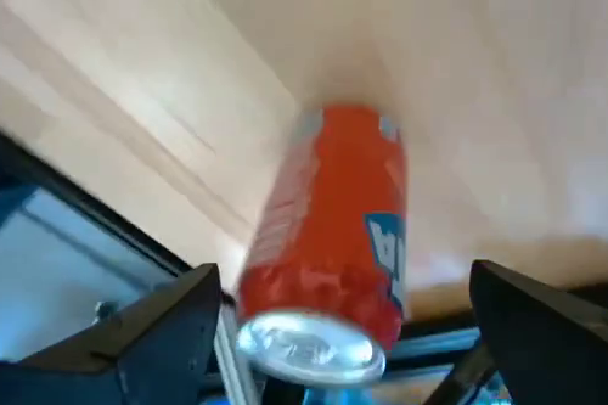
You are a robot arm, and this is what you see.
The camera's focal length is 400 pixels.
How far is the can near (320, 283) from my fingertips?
0.9 centimetres.
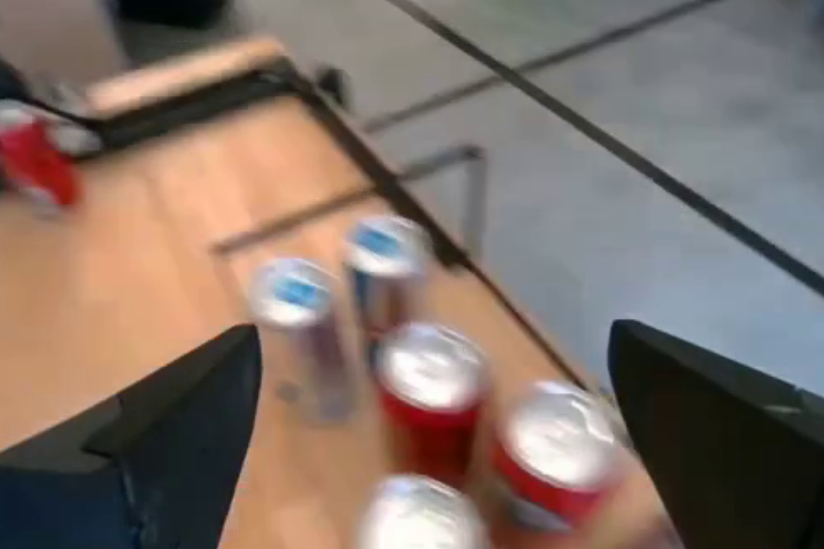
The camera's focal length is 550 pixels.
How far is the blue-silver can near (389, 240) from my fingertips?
24.0 centimetres.
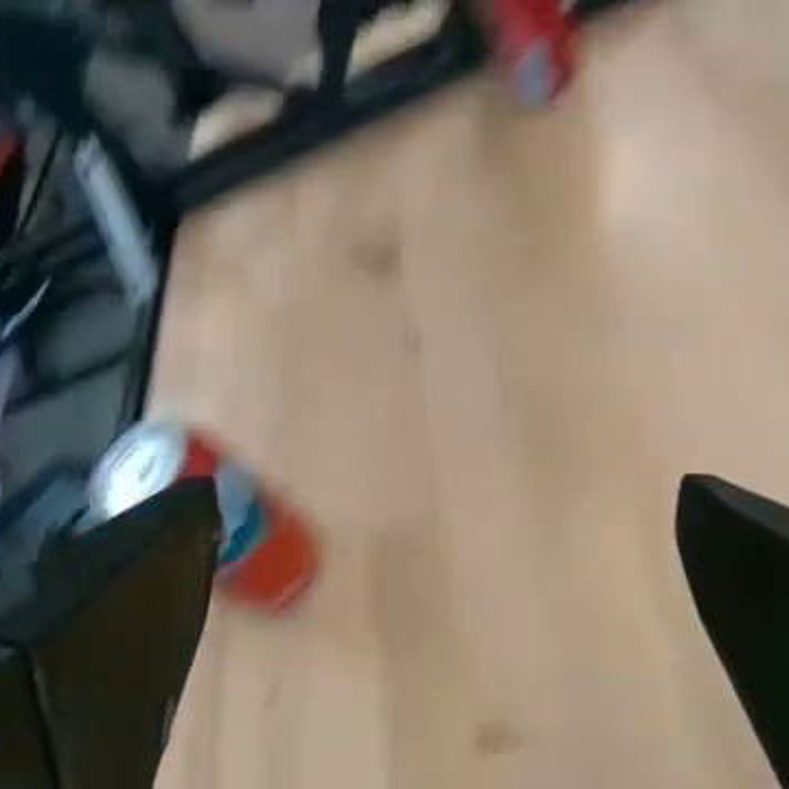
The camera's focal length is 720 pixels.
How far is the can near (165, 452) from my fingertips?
24.8 centimetres.
